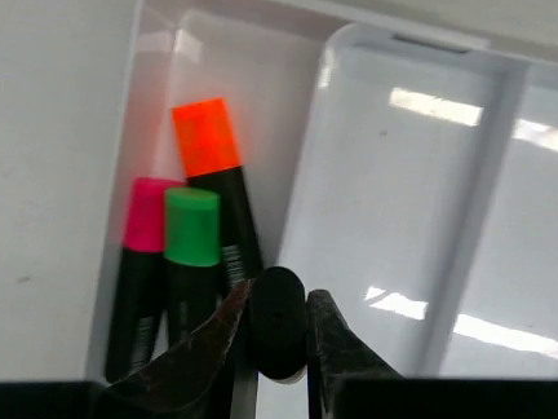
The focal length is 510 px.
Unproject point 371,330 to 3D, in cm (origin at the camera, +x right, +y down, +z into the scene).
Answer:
(4.6, 6.0, 24.7)

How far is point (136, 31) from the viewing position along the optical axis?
0.218m

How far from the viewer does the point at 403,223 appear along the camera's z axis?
0.778 ft

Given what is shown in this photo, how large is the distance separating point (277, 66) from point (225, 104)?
3.0cm

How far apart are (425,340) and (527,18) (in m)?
0.154

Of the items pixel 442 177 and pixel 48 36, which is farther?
pixel 48 36

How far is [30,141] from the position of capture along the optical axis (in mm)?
266

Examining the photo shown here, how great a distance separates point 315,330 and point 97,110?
196 millimetres

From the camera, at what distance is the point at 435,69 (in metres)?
0.225

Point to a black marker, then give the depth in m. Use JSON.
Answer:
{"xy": [278, 321], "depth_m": 0.121}

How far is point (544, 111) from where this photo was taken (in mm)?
219

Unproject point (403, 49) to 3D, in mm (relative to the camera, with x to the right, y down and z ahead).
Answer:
(56, -71, 227)

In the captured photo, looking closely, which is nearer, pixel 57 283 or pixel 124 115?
pixel 124 115

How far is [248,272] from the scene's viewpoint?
23.4 cm

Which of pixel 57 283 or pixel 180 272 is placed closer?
pixel 180 272

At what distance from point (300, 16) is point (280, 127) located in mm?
50

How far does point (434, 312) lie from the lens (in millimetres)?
241

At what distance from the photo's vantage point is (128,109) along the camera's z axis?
219 millimetres
